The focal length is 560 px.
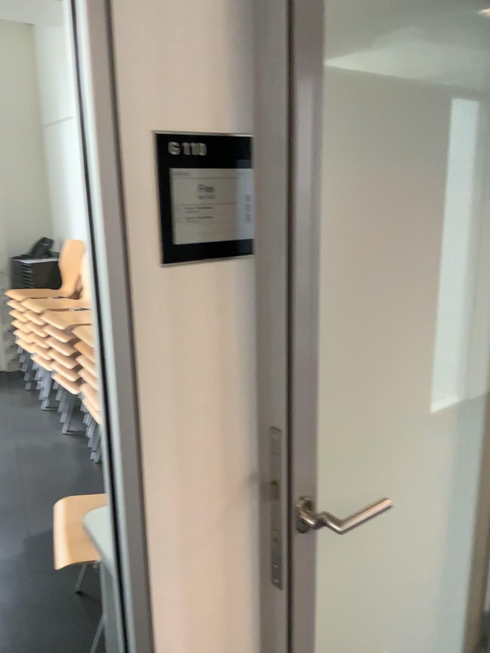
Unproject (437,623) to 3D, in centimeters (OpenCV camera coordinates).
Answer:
(58, 90, 170)

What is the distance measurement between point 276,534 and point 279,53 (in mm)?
828

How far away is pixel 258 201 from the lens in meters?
0.91

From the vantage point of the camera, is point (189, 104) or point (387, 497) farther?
point (387, 497)

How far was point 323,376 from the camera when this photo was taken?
1.23 m

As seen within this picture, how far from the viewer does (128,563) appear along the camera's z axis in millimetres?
1049

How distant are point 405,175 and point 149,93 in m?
0.63

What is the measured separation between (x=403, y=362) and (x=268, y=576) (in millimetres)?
596

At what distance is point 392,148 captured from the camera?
3.99 ft

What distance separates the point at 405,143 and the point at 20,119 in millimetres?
1731

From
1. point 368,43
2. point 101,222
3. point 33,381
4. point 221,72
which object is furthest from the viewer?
point 33,381

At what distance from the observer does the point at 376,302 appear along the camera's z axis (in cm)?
127

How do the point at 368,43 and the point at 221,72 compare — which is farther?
the point at 368,43

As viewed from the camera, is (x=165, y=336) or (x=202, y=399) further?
(x=202, y=399)

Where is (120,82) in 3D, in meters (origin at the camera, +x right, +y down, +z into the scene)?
(-0.19, -0.37, 0.85)

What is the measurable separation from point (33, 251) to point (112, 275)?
1.63 m

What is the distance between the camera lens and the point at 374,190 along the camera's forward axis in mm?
1193

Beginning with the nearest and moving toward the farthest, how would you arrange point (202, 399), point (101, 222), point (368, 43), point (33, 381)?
point (101, 222) → point (202, 399) → point (368, 43) → point (33, 381)

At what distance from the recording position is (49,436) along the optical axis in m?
2.58

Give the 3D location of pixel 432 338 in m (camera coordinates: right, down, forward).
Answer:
(0.47, 0.03, 1.42)

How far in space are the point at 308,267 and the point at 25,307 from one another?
1.84 m

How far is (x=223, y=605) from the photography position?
3.90 feet

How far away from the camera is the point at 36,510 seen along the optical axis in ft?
9.01
